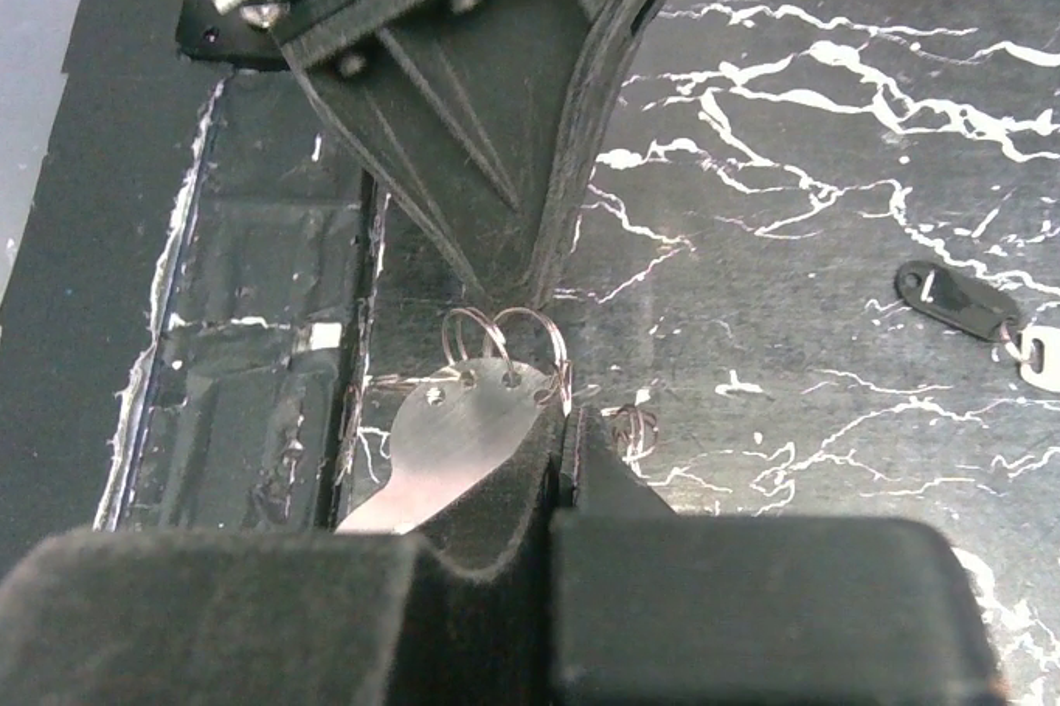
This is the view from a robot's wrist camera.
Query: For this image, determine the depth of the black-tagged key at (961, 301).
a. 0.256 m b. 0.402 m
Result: a
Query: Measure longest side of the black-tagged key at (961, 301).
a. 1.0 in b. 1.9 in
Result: b
